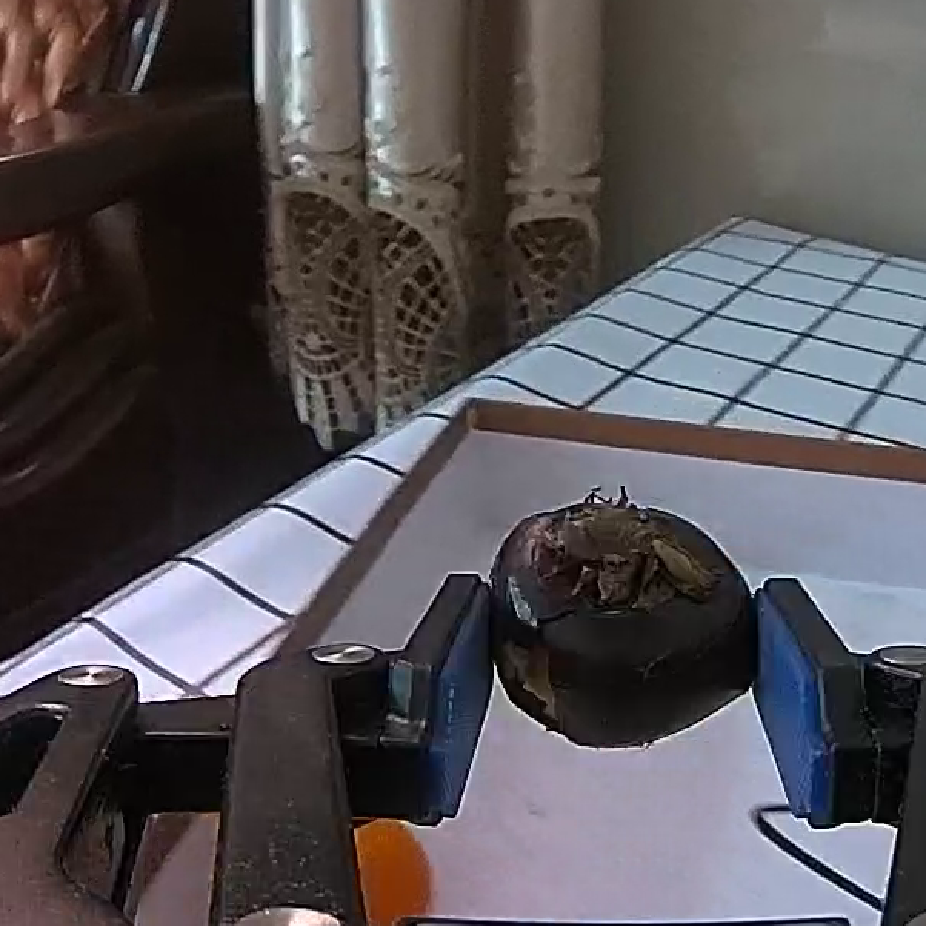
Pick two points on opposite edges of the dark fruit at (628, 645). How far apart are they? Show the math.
Real size: about 3.3 cm
Endpoints: (573, 505), (664, 734)
Apparent size = sqrt((664 - 573)^2 + (734 - 505)^2) = 246 px
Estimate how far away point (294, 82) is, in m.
0.64
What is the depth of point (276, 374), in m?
0.75
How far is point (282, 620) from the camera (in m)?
0.31
